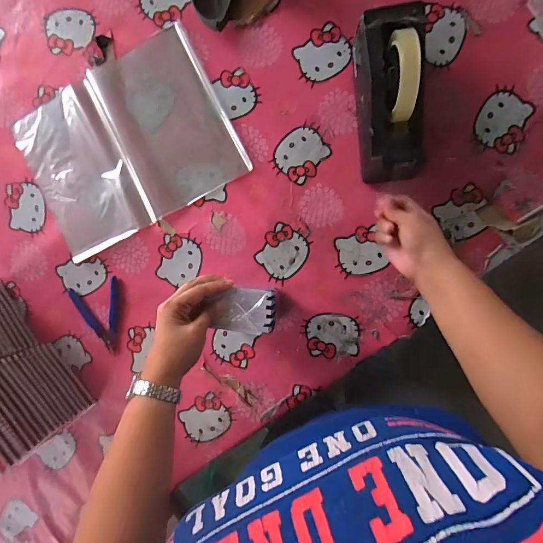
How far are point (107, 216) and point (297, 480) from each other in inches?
19.72

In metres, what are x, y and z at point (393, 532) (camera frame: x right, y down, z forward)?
(0.066, 0.143, 0.205)

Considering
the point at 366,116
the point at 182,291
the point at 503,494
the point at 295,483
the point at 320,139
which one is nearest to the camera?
the point at 503,494

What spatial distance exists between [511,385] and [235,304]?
0.991ft

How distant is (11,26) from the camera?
0.58 metres

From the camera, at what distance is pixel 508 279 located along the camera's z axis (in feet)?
4.79

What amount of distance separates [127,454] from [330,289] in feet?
1.17

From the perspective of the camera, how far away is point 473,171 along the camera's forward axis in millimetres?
556

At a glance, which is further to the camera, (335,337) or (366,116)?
(335,337)

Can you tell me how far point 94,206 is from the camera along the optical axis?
23.36 inches

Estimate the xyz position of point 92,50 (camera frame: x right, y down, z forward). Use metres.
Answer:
(-0.281, -0.346, 0.574)

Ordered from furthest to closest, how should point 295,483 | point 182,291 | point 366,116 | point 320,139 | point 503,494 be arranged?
point 320,139 > point 366,116 > point 182,291 > point 295,483 > point 503,494

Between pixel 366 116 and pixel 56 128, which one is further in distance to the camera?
pixel 56 128

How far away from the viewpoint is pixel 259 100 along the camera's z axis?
57.2 cm

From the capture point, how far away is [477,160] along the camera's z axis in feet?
1.82

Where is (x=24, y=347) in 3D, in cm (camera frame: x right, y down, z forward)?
(-39.6, 12.1, 57.8)

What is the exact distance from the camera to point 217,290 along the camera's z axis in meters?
0.45

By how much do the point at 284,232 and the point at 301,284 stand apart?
8.6cm

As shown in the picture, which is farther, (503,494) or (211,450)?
(211,450)

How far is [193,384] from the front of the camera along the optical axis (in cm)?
60.3

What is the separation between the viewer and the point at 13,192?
60.5 centimetres

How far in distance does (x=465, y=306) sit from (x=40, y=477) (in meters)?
0.72

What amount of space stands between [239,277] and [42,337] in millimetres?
353
